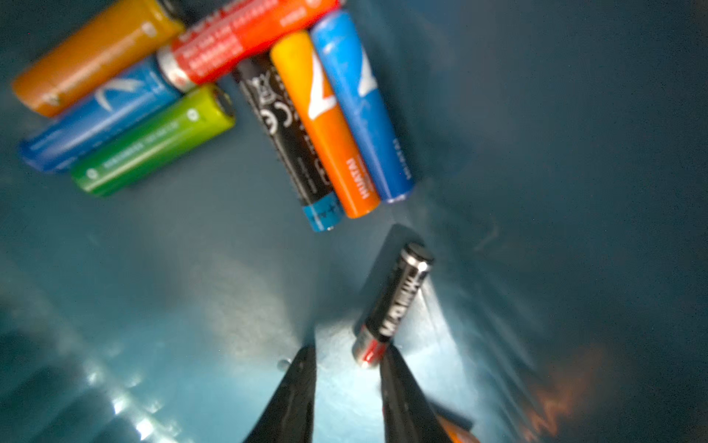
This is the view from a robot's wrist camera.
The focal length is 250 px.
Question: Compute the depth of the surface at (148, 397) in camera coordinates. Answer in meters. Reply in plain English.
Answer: The depth is 0.104 meters.

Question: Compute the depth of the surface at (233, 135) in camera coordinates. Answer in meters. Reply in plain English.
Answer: The depth is 0.072 meters.

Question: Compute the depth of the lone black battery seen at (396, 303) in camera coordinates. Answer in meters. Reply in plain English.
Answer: The depth is 0.081 meters.

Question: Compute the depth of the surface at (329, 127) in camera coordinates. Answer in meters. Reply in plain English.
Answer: The depth is 0.061 meters.

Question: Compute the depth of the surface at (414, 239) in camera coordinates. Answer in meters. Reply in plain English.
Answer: The depth is 0.080 meters.

